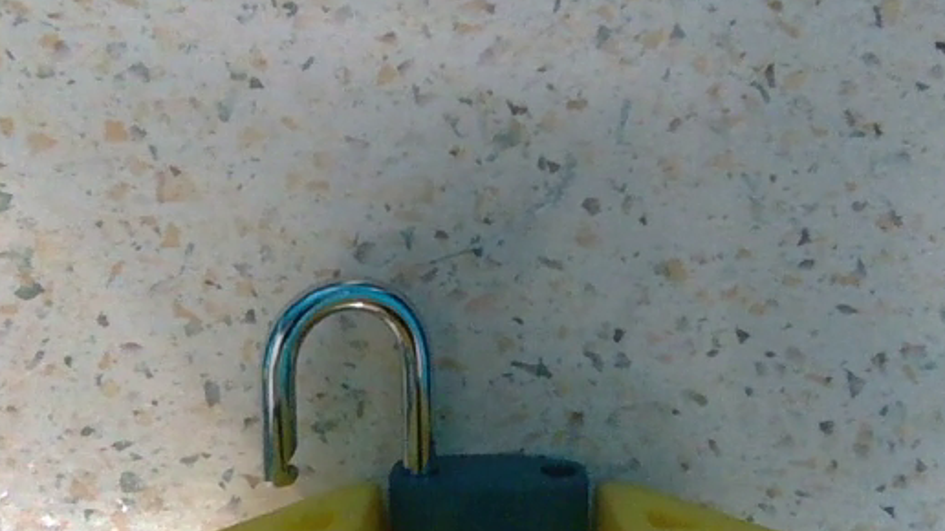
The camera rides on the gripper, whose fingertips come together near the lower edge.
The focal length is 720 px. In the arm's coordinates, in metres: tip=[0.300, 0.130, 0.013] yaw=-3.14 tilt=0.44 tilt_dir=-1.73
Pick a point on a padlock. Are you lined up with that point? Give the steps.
Padlock: at (488, 530)
Going straight down, the gripper lands at: (487, 520)
Gap right in the picture ≈ -0.001 m
Gap up in the picture ≈ 0.003 m
Picture right, in the arm's axes = (cos(yaw), sin(yaw)) = (cos(-3.14), sin(-3.14)) = (-1.000, -0.002)
Picture up, in the arm's axes = (-sin(yaw), cos(yaw)) = (0.002, -1.000)
Move = gap right · picture right + gap up · picture up = -0.001 · (-1.000, -0.002) + 0.003 · (0.002, -1.000) = (0.001, -0.003) m
Goal = tip + move = (0.300, 0.130) + (0.001, -0.003) = (0.301, 0.127) m
Distance to move = √(0.001² + (-0.003)²) = 0.003 m
Lined up (within 0.02 m)? 0.003 < 0.02, so yes
